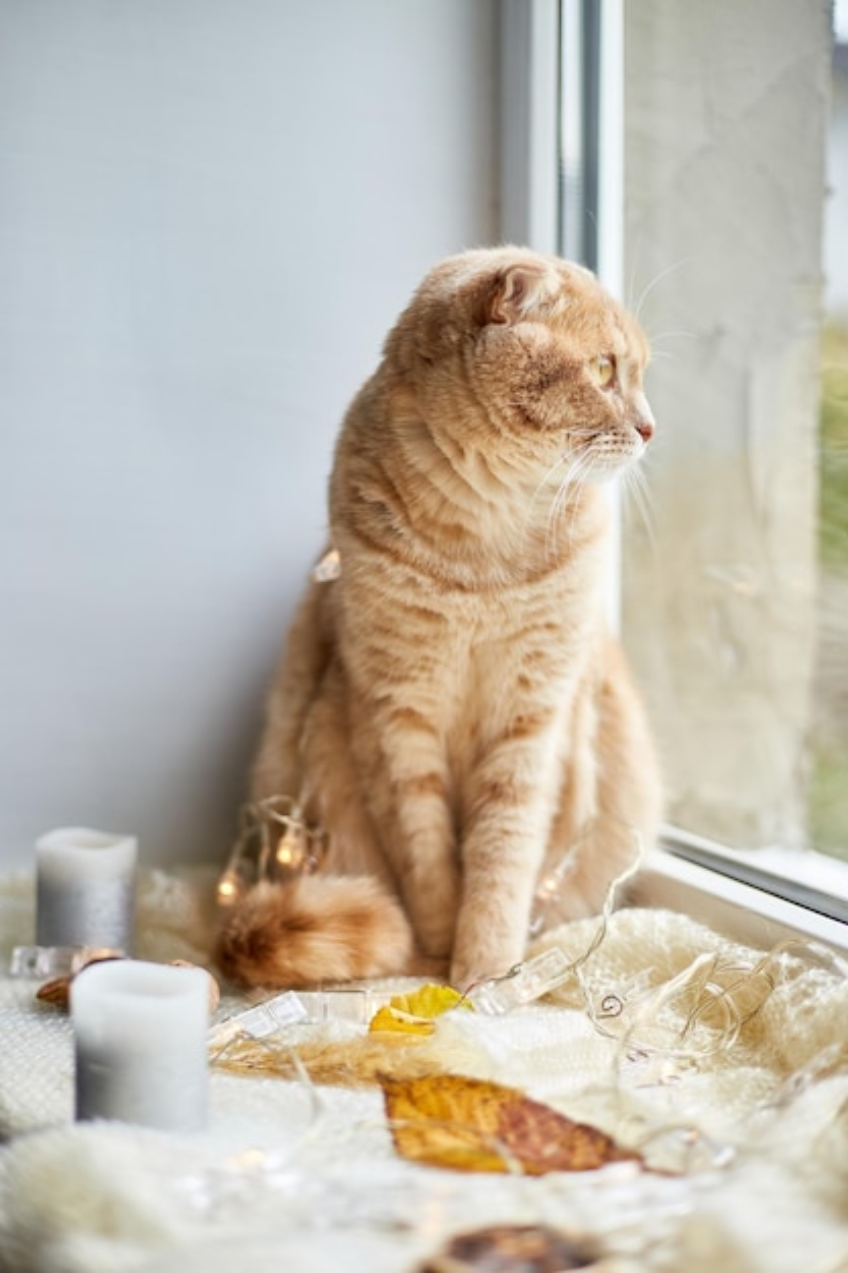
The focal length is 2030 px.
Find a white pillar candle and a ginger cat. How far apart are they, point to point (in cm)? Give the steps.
White pillar candle: at (141, 1044), depth ≈ 80.0 cm
Ginger cat: at (462, 639), depth ≈ 104.8 cm
Offset across the image ≈ 20.6 cm
Depth offset = 104.8 − 80.0 = 24.8 cm
Straight-line distance = √(offset across the image² + depth offset²) = √(20.6² + 24.8²) = 32.2 cm
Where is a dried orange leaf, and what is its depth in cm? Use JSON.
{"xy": [489, 1129], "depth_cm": 82.5}
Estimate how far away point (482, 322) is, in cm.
100.3
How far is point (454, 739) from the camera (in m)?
1.088
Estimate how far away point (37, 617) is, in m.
1.194
